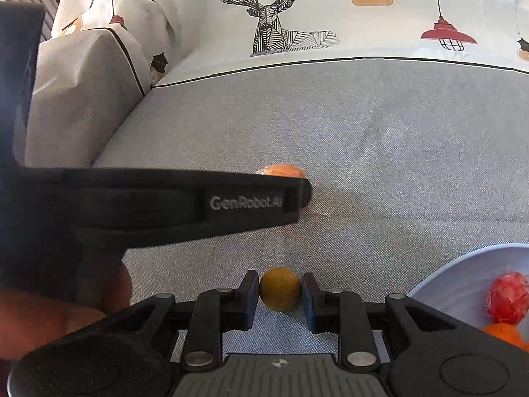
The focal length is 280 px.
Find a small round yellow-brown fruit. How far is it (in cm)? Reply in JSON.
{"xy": [280, 289], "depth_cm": 13.3}
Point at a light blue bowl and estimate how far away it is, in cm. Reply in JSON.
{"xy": [456, 289], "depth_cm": 12.8}
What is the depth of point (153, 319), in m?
0.073
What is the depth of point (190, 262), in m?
0.202
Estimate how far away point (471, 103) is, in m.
0.206
